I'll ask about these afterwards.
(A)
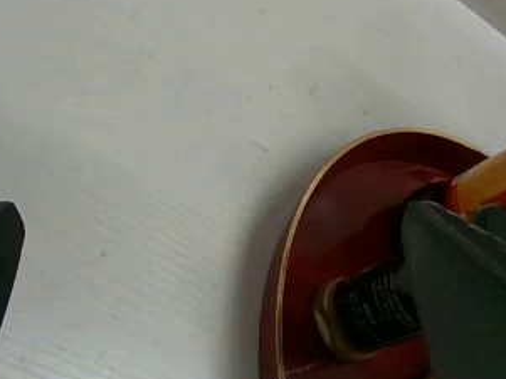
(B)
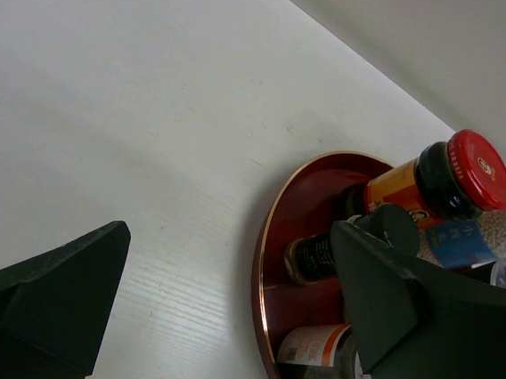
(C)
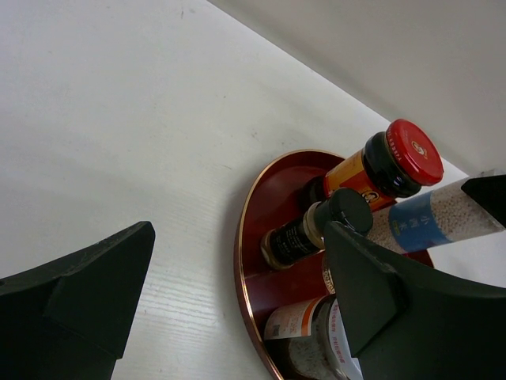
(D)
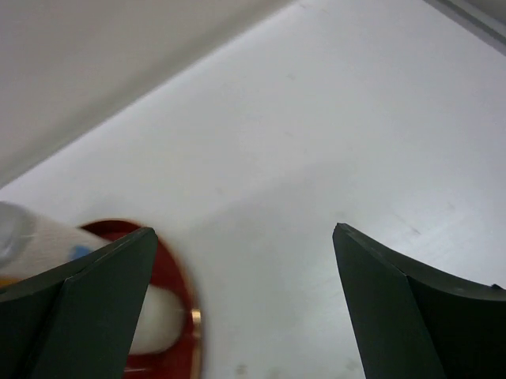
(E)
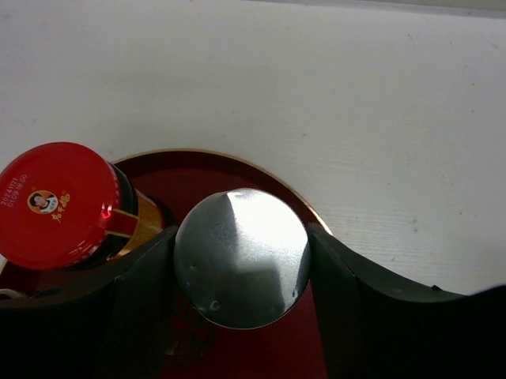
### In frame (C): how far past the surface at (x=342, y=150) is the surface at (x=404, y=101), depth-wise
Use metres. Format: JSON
{"result_m": 0.123}

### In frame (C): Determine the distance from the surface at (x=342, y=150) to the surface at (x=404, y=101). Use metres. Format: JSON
{"result_m": 0.229}

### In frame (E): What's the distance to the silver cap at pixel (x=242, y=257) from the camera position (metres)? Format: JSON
{"result_m": 0.114}

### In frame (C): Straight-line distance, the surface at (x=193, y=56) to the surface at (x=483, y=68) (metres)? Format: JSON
{"result_m": 0.479}

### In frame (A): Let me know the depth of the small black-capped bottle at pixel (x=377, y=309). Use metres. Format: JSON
{"result_m": 0.293}

